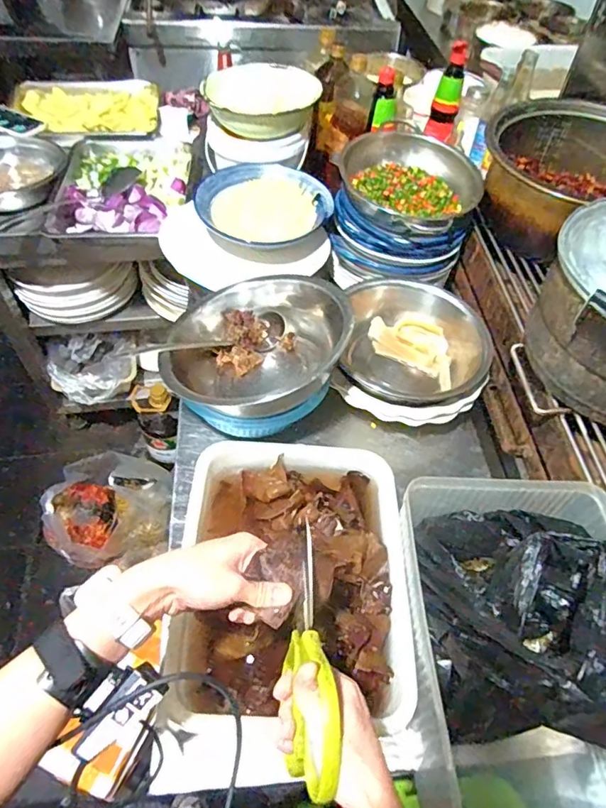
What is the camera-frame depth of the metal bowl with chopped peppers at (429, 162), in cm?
97.2
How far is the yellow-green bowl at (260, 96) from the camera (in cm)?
105.0
